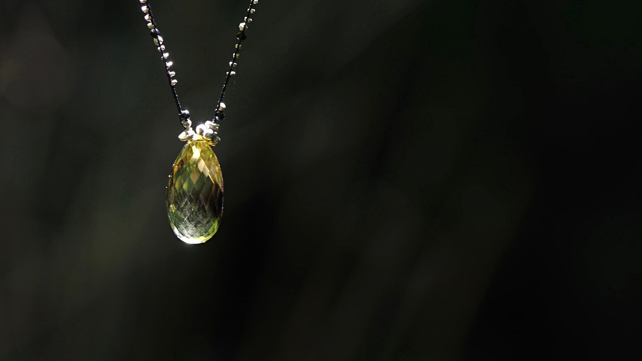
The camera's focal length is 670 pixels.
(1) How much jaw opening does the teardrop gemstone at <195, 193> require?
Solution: 1.0 centimeters.
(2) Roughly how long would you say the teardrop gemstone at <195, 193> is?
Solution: 1.8 centimeters.
